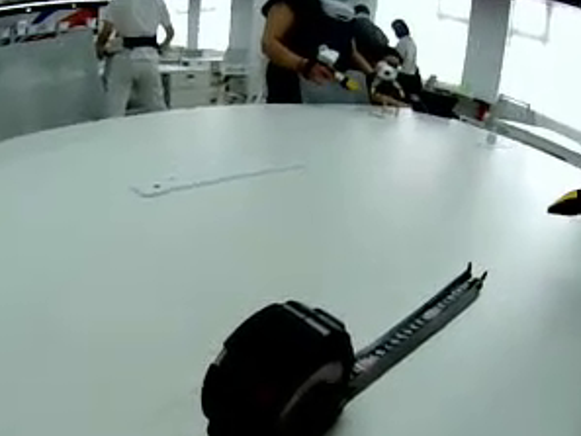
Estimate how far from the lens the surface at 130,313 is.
Depth: 31.9 centimeters.
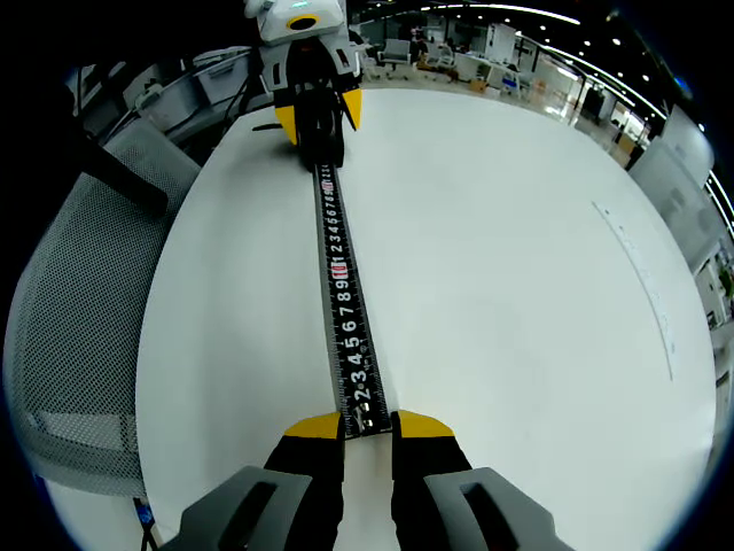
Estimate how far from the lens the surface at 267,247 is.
Depth: 18.5 centimeters.
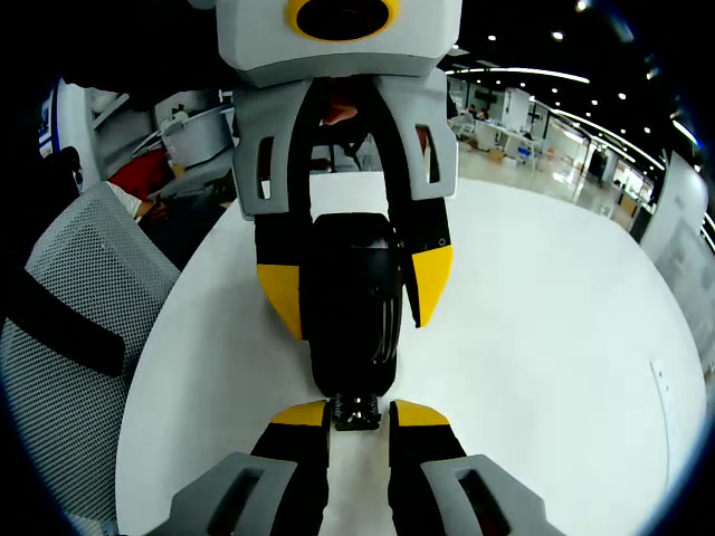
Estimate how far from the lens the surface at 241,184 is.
Depth: 9.1 centimeters.
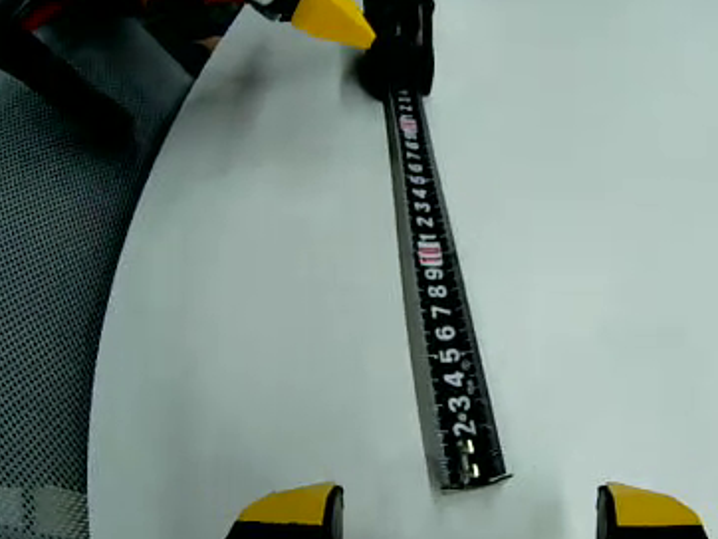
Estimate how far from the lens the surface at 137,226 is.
Depth: 25.8 centimeters.
